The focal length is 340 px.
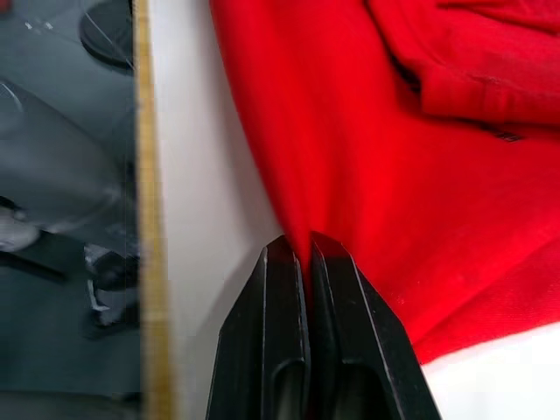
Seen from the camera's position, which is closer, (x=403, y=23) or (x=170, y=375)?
(x=170, y=375)

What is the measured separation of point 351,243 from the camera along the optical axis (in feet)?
0.328

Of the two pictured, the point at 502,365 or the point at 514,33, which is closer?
the point at 502,365

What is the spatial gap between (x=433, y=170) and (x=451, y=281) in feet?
0.144

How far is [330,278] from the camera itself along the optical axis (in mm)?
70

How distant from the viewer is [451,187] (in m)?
0.116

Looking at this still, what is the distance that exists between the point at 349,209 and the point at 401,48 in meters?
0.086

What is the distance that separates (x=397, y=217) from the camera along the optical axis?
0.355 ft

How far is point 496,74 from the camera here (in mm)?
150

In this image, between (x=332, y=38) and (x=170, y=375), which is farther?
(x=332, y=38)

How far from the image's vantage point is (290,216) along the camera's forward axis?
92mm

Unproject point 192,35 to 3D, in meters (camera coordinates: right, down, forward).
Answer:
(-0.040, -0.075, 0.152)

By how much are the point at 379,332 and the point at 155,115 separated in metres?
0.110

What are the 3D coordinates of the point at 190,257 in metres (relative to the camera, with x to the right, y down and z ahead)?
(-0.026, 0.015, 0.100)

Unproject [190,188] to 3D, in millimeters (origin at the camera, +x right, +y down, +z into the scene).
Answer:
(-30, -6, 113)

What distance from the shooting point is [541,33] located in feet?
0.572

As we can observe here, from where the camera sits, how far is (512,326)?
0.320 ft

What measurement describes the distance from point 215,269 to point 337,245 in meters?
0.038

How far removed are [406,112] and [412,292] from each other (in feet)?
0.246

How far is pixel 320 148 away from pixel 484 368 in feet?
0.262

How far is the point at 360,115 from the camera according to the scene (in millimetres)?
126
